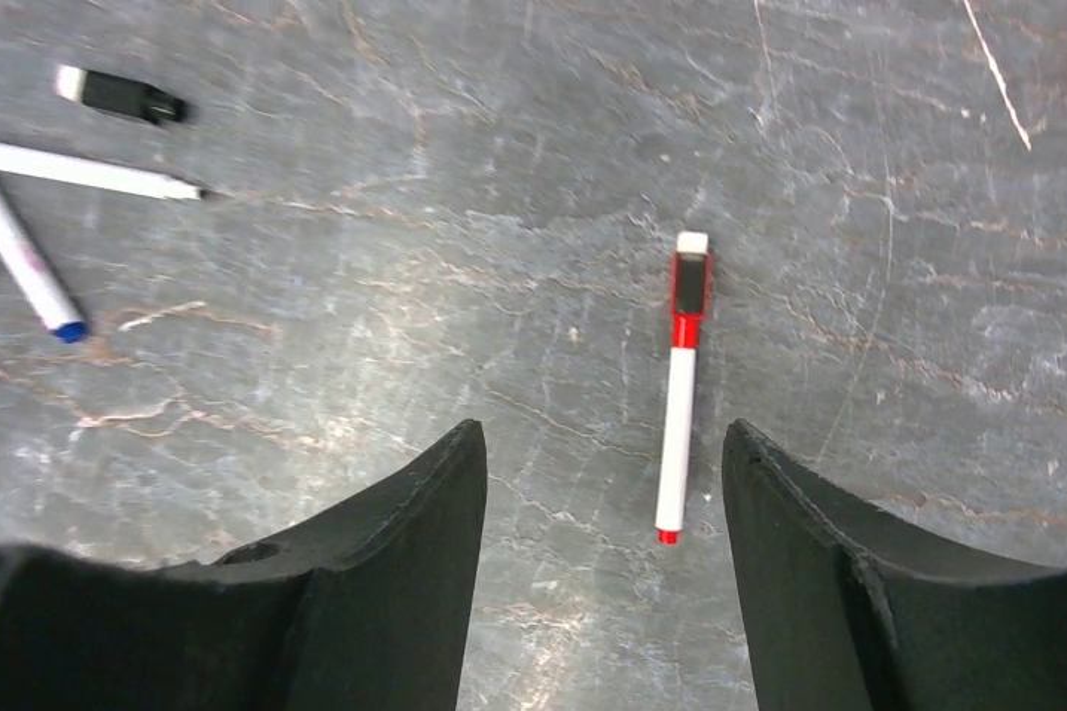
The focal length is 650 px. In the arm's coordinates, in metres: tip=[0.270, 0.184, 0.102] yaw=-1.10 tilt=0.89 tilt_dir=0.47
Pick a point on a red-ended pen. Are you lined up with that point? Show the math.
Red-ended pen: at (692, 264)
Where the gripper would land if lowered vertically: (606, 404)
Gap right in the image ≈ 0.031 m
Gap up in the image ≈ 0.050 m
Image right, in the arm's axes = (cos(yaw), sin(yaw)) = (cos(-1.10), sin(-1.10)) = (0.454, -0.891)
Image up, in the arm's axes = (-sin(yaw), cos(yaw)) = (0.891, 0.454)
Move = gap right × image right + gap up × image up = 0.031 × (0.454, -0.891) + 0.050 × (0.891, 0.454) = (0.059, -0.005) m
New position = tip + move = (0.270, 0.184) + (0.059, -0.005) = (0.329, 0.179) m
Length of the move = √(0.059² + (-0.005)²) = 0.059 m
Lined up (within 0.02 m)? 0.059 ≥ 0.02, so no
